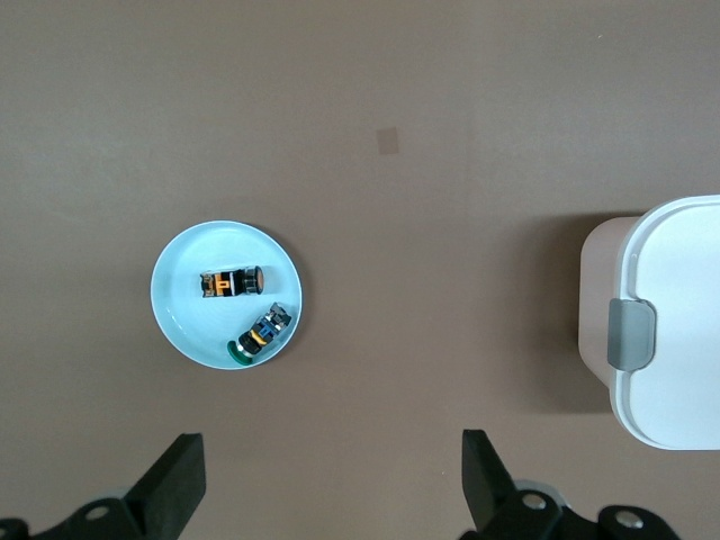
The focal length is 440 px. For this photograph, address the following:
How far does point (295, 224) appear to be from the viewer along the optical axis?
53.1 cm

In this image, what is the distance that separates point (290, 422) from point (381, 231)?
0.907ft

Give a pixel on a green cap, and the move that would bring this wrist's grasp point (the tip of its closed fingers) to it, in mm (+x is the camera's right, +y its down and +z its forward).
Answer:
(260, 332), offset (-112, 6, 352)

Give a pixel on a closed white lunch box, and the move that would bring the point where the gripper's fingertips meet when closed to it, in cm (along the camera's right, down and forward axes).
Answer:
(676,338), offset (28.8, -0.6, 21.8)

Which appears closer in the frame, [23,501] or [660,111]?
[660,111]

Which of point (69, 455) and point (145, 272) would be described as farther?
point (69, 455)

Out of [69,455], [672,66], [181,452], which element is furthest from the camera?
[69,455]

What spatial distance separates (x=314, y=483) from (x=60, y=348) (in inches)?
14.87

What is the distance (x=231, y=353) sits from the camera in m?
0.532

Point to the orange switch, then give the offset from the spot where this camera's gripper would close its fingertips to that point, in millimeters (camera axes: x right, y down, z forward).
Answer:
[231, 281], offset (-143, -54, 340)

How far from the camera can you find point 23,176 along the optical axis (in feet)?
1.733

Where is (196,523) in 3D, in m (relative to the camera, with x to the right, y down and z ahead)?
(-0.231, 0.344, 0.598)

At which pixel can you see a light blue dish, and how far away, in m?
[186, 321], 0.548 m

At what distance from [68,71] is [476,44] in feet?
1.563

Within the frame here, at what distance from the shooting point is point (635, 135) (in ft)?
1.654

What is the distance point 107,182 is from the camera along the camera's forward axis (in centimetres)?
52.7

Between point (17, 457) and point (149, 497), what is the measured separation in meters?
0.657

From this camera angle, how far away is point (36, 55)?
0.506 metres

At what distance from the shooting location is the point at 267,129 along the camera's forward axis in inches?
20.20

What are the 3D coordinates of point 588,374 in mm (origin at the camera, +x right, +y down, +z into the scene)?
(286, 126, 551)

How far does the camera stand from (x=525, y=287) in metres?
0.535
